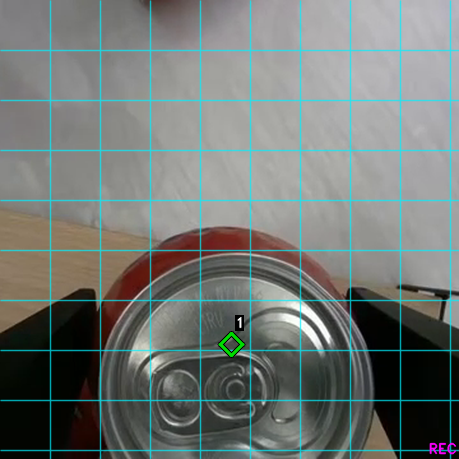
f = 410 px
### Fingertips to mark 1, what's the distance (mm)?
approximately 28 millimeters

